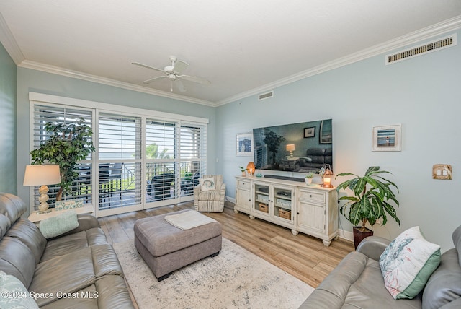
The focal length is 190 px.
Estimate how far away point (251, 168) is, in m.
4.30
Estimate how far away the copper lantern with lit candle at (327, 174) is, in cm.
299.4
